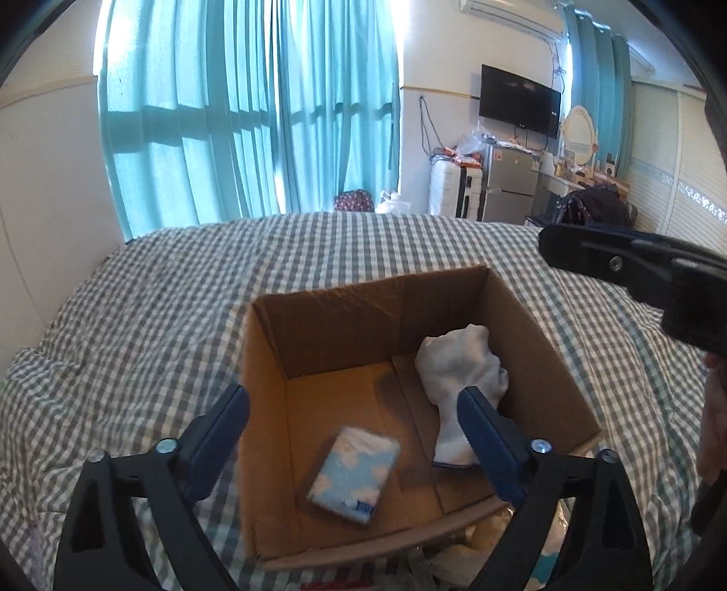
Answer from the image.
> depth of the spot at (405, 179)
187.1 cm
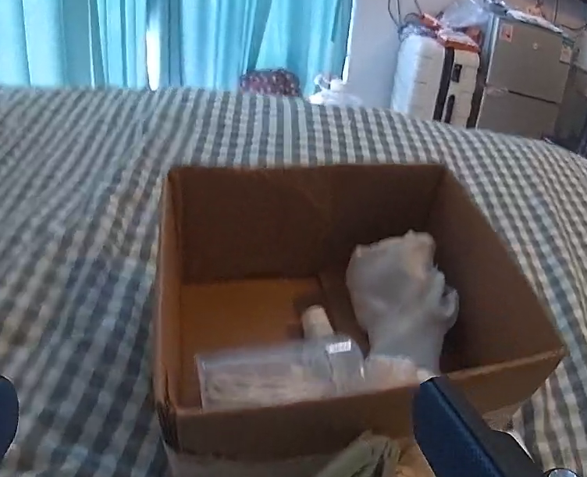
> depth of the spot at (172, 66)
201.2 cm
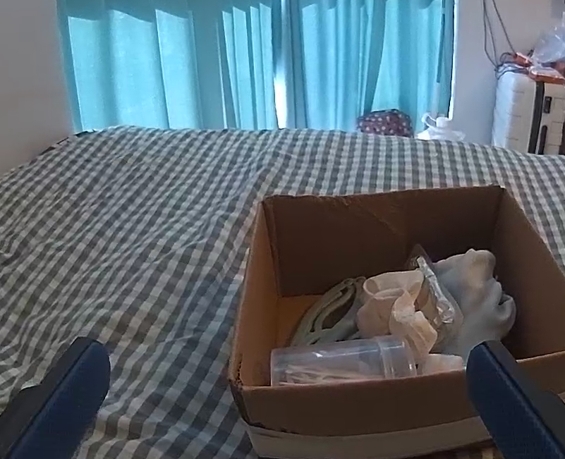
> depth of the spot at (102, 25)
91.2 cm
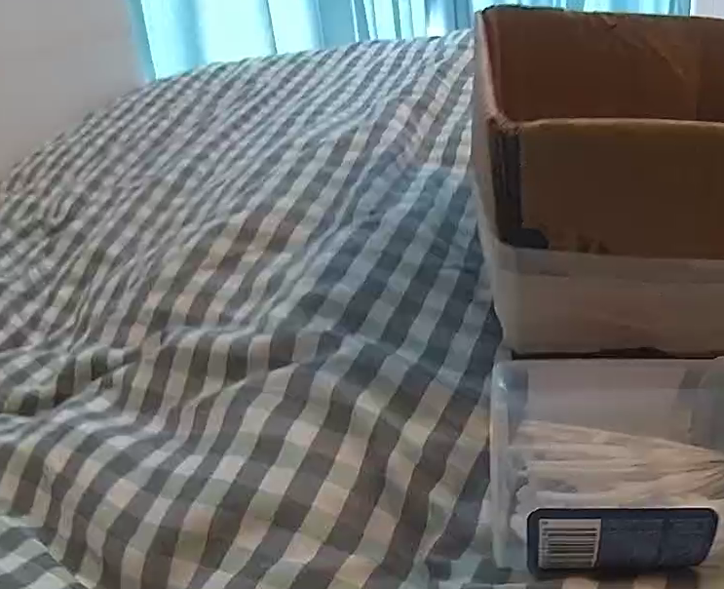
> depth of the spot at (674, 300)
17.5 cm
